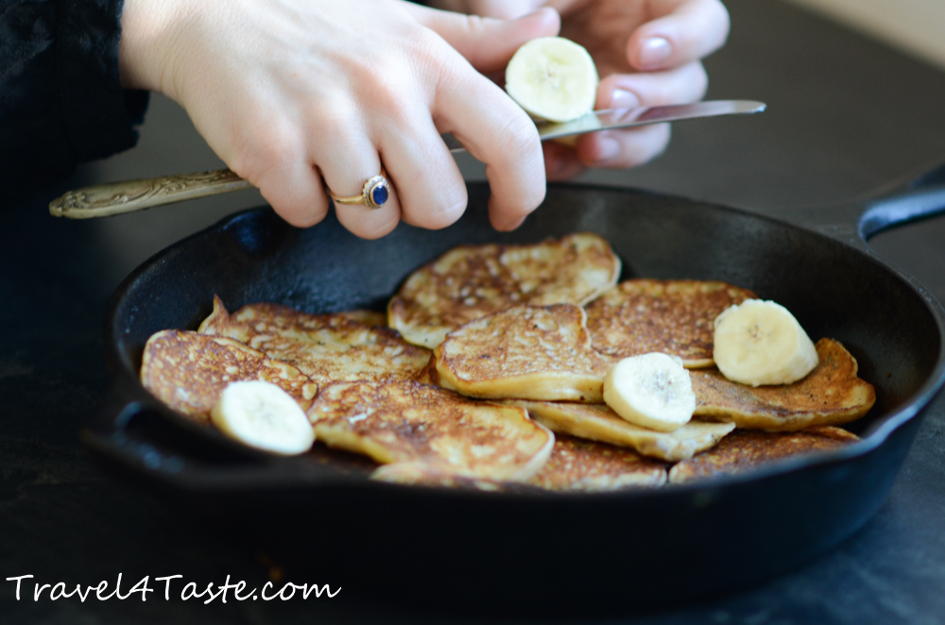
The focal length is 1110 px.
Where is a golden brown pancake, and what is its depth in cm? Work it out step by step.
Position in the image: (431, 429)
Endpoints: (310, 408), (550, 451)
Apparent span = sqrt((550 - 310)**2 + (451 - 408)**2) = 244 px
Real span ~ 7.4 cm
Depth = focal length * real span / apparent span = 1110 * 7.4 / 244 = 33.7 cm
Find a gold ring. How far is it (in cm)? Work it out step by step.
Position in the image: (369, 193)
Endpoints: (335, 202), (389, 186)
Apparent span = sqrt((389 - 335)**2 + (202 - 186)**2) = 56 px
Real span ~ 1.9 cm
Depth = focal length * real span / apparent span = 1110 * 1.9 / 56 = 37.7 cm
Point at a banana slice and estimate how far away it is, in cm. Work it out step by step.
Position in the image: (762, 345)
Endpoints: (715, 329), (816, 363)
Apparent span = sqrt((816 - 715)**2 + (363 - 329)**2) = 107 px
Real span ~ 3.7 cm
Depth = focal length * real span / apparent span = 1110 * 3.7 / 107 = 38.4 cm
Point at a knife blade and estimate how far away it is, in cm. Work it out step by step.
Position in the image: (635, 117)
Endpoints: (445, 143), (763, 103)
Apparent span = sqrt((763 - 445)**2 + (143 - 103)**2) = 321 px
Real span ~ 12.3 cm
Depth = focal length * real span / apparent span = 1110 * 12.3 / 321 = 42.5 cm
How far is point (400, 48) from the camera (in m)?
0.369
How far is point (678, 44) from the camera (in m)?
0.473
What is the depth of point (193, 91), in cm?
36.6
